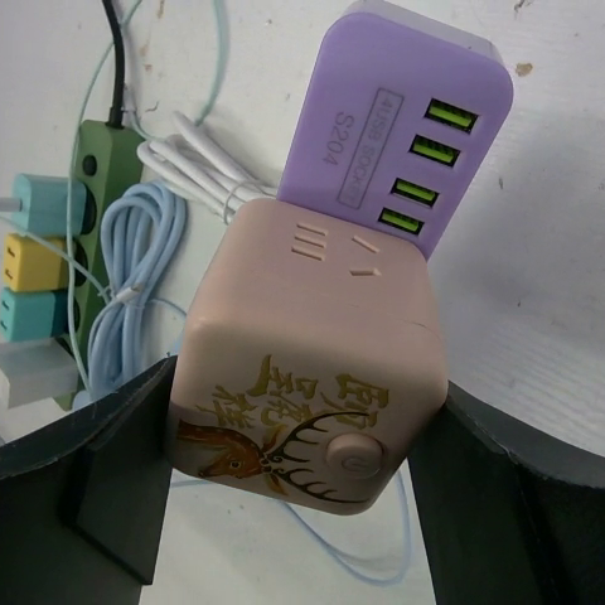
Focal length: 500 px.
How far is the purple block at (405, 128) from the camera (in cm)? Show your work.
True size ≈ 4.8 cm
Edge pixels: (308, 91), (482, 158)
Size in the image = √((482 - 308)² + (158 - 91)²) = 186 px
Distance = focal length · true size / size in the image = 500 · 4.8 / 186 = 12.9 cm
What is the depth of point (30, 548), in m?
0.064
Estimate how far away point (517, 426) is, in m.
0.093
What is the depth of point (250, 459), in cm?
12.3
